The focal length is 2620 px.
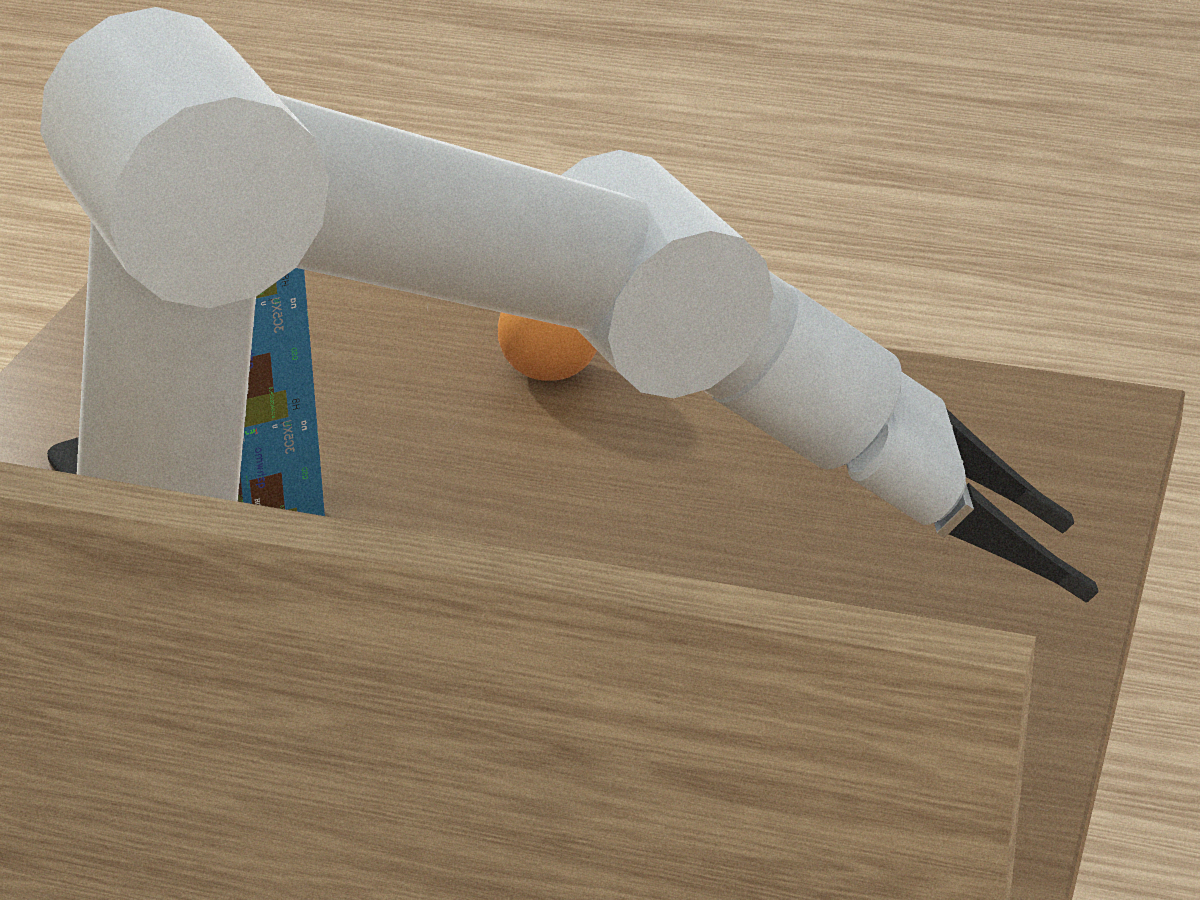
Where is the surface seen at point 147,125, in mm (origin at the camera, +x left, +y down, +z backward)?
(180, -129, -1044)

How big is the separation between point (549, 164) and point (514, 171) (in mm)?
2804

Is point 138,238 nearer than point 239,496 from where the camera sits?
Yes

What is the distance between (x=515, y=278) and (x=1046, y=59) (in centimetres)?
323.8

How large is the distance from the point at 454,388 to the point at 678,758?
3.153 feet

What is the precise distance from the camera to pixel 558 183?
1.267 m

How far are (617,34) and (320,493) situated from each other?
9.443ft

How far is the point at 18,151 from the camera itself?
13.415ft

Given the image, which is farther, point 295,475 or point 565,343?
point 565,343

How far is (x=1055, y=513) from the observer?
4.926ft

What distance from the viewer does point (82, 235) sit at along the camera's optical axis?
385.2 centimetres

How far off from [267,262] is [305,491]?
57.4 cm

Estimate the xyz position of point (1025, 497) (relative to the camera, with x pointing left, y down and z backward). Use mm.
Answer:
(-243, 27, -1494)

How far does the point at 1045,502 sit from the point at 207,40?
60.8cm

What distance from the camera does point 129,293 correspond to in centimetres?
110.3

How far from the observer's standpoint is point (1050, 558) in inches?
56.62

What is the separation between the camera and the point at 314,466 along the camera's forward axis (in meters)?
1.648

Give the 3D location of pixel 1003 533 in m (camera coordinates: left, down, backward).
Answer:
(-0.219, 0.045, -1.421)

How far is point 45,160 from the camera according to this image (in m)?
4.061

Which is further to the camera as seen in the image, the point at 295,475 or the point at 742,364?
the point at 295,475

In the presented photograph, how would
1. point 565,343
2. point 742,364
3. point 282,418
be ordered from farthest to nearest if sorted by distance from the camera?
point 565,343 > point 282,418 > point 742,364

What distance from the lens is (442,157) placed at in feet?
3.923

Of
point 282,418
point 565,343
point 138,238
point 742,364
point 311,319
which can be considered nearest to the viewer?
point 138,238
